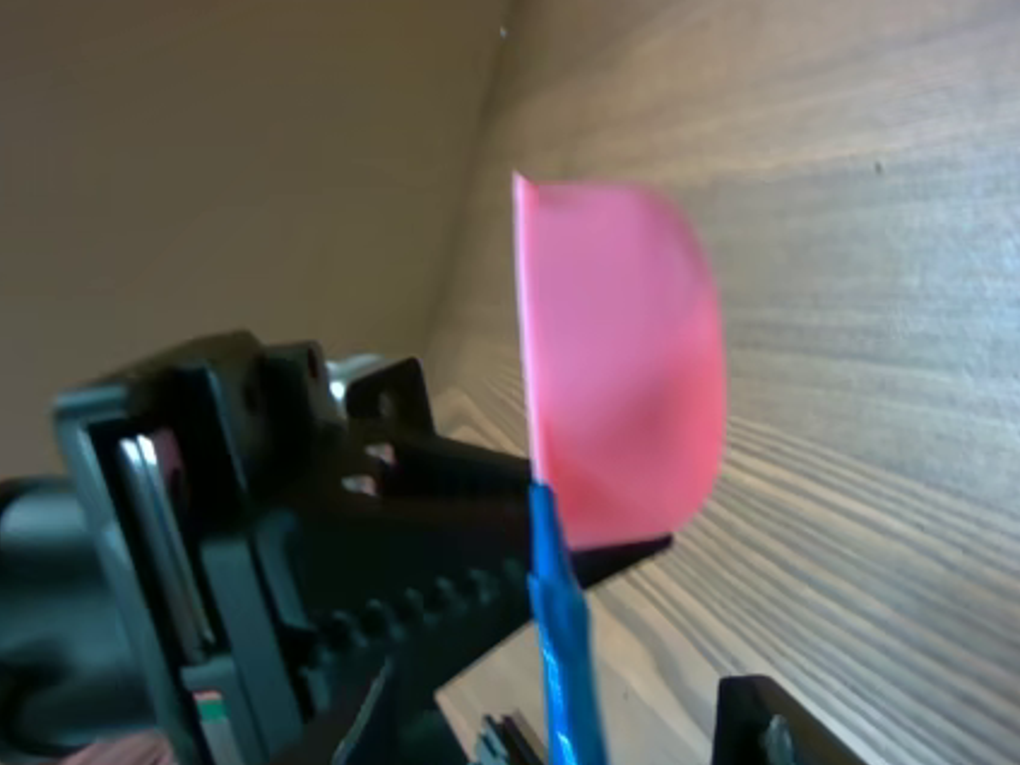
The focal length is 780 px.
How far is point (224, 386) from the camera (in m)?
0.150
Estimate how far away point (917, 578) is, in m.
0.272
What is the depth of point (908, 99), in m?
0.317
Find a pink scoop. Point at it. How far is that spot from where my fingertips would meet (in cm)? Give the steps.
Where the fingertips would meet: pixel (567, 710), depth ≈ 9.5 cm
Pink scoop: pixel (617, 289), depth ≈ 13.4 cm
Forward = object depth - fingertip depth = 13.4 - 9.5 = 3.9 cm
Right of the fingertips ≈ 0.8 cm
Down from the fingertips ≈ -5.8 cm
Distance = √(forward² + right² + down²) = √(3.9² + 0.8² + (-5.8)²) = 7.0 cm
